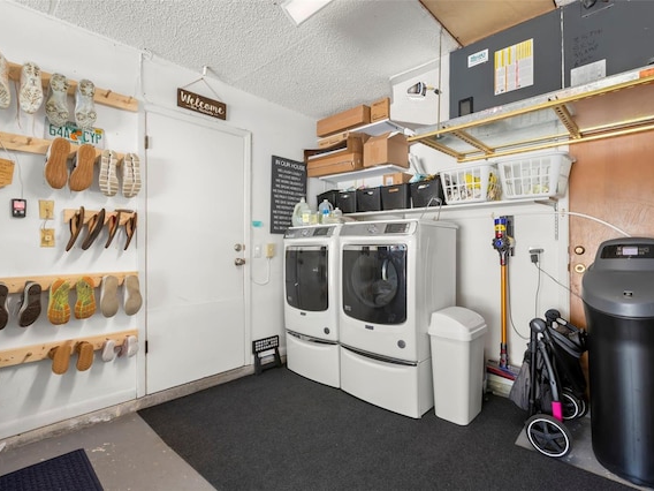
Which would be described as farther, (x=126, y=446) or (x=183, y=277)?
(x=183, y=277)

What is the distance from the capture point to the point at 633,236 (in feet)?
5.94

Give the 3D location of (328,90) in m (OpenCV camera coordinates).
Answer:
(0.02, -1.43, 3.03)

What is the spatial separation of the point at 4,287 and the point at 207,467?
1.50 m

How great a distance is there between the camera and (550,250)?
2.22 meters

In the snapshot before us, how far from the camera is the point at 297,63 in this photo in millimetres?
2603

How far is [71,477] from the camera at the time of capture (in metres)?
1.68

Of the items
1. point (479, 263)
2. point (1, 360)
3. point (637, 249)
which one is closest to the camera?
point (637, 249)

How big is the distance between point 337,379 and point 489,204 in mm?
1759

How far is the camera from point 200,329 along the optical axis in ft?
9.00

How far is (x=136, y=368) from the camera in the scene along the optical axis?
2414 mm

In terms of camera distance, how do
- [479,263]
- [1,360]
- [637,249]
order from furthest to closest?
[479,263], [1,360], [637,249]

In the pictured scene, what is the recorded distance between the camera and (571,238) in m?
2.12

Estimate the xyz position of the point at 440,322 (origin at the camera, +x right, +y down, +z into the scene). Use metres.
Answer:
(0.75, 0.50, 2.13)

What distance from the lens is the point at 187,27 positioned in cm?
219

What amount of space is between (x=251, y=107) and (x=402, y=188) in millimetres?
1607

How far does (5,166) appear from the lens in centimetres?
192

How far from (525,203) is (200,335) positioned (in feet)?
8.82

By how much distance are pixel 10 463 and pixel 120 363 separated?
2.24 feet

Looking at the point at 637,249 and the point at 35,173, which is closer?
the point at 637,249

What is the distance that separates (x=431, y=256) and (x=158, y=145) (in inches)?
85.7

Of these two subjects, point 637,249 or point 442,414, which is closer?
point 637,249

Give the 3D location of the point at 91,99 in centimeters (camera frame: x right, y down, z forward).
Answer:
(-148, -92, 212)
